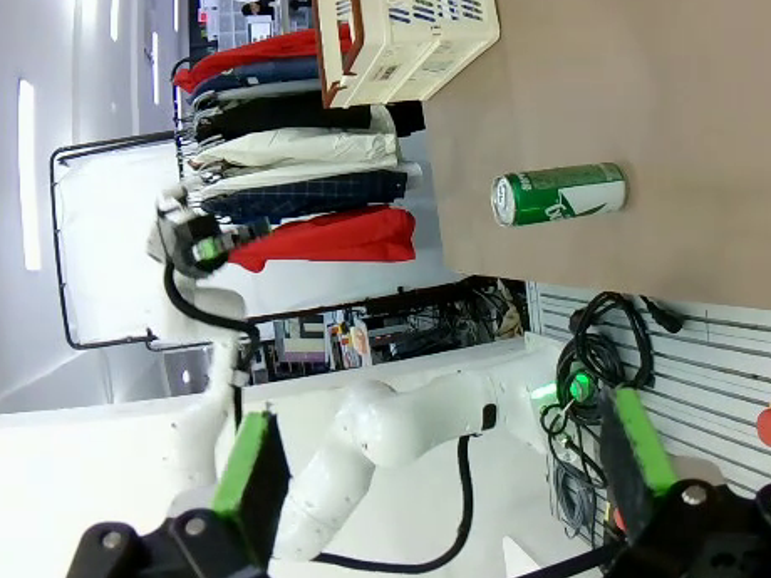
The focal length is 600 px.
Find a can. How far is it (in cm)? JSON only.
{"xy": [550, 195], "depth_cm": 56.7}
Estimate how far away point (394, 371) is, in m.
2.127
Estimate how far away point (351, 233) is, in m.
2.148
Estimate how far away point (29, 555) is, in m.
1.536
